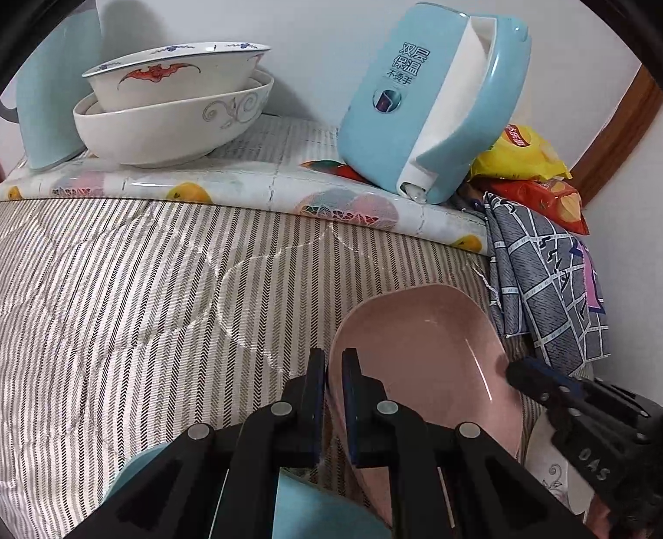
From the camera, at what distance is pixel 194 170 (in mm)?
180

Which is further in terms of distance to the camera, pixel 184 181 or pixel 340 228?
pixel 340 228

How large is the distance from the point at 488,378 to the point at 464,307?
2.33 inches

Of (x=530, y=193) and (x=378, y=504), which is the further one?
(x=530, y=193)

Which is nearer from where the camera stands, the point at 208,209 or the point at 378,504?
the point at 378,504

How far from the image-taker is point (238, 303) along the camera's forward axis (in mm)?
156

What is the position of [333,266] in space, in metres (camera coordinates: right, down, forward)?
(0.001, -0.002, 0.191)

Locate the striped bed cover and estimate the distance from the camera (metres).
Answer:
(140, 290), 0.139 metres

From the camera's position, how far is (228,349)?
139 millimetres

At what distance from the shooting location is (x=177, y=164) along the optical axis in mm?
178

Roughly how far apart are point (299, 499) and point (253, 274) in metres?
0.13

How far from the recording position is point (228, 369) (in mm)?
132

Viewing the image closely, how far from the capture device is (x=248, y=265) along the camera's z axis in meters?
0.17

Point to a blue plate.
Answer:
(318, 516)

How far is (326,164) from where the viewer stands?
26.1 centimetres

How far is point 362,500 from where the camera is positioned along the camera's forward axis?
0.11 meters

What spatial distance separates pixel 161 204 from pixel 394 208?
0.19 m

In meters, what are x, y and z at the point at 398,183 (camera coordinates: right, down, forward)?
(0.060, -0.077, 0.226)

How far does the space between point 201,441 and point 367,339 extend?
0.11 m
